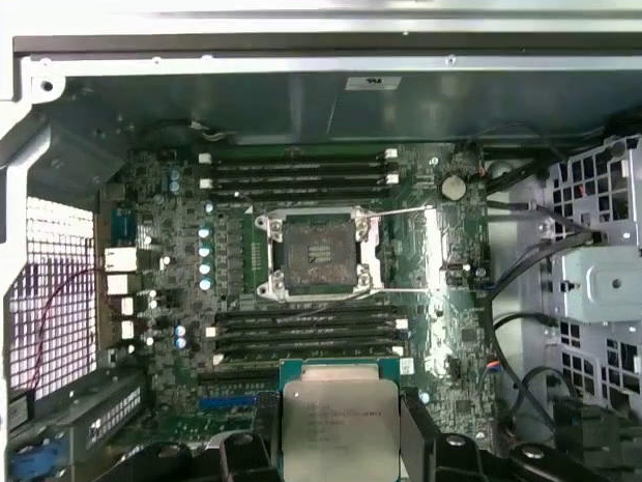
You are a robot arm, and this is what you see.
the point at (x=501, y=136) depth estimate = 34 centimeters.
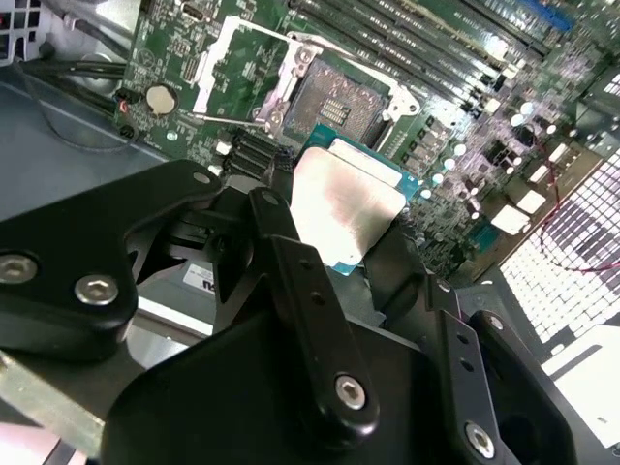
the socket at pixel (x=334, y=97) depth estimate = 27 centimeters.
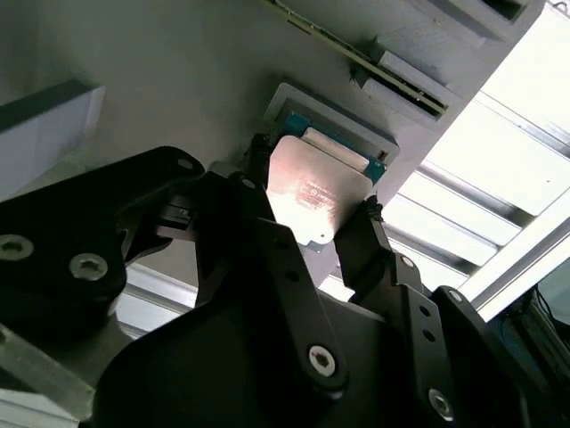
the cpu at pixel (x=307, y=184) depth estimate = 14 centimeters.
